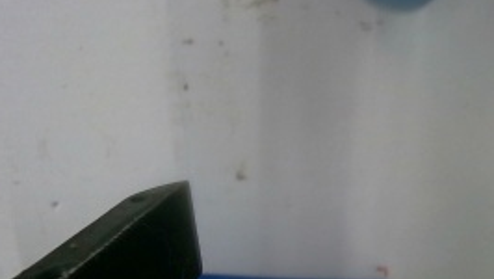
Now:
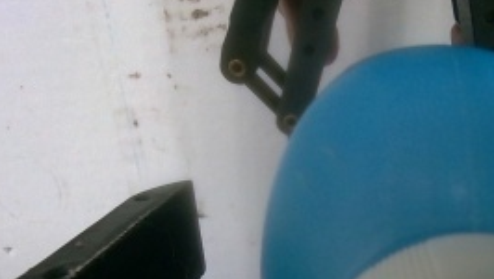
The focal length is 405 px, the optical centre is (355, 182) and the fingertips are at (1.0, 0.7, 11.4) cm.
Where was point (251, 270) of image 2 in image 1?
[290, 232]
